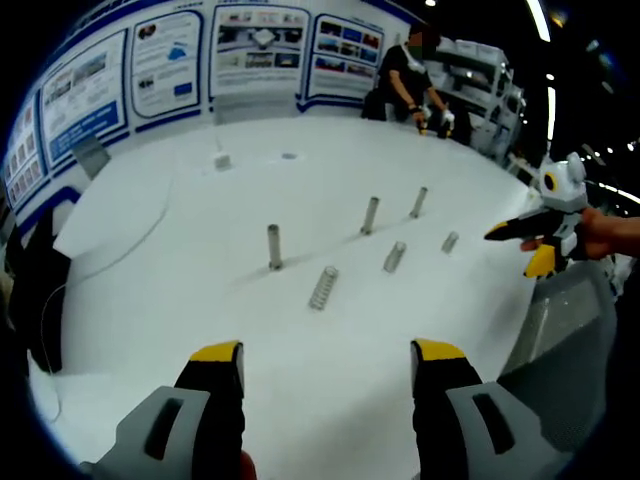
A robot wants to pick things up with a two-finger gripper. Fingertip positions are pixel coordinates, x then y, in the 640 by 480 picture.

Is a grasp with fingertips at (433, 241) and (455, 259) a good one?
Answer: No

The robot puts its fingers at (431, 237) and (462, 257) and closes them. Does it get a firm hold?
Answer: Yes

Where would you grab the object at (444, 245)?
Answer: [[440, 237], [458, 250]]

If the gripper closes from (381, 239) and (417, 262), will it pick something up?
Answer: Yes

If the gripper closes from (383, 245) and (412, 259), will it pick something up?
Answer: Yes

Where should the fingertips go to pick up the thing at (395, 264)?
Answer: [[373, 248], [416, 265]]

